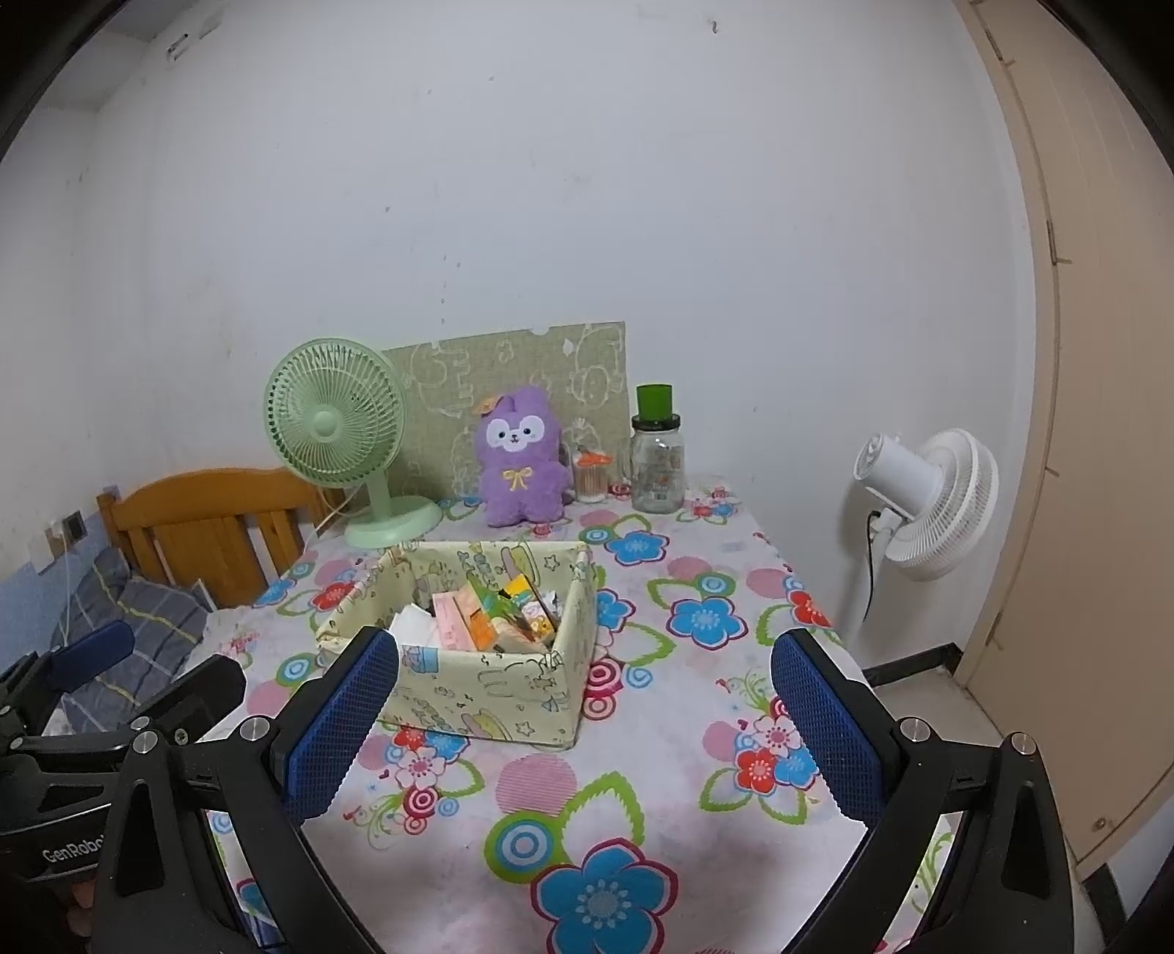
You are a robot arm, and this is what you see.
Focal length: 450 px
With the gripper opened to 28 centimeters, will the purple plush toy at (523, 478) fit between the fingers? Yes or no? yes
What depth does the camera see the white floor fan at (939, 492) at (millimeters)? around 592 millimeters
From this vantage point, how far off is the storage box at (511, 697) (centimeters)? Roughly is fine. around 28 centimeters
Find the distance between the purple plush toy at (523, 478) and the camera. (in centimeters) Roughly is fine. around 66 centimeters
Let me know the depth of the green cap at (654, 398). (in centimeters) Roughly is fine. around 61 centimeters
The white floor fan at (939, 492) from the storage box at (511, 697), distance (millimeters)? around 738 millimeters
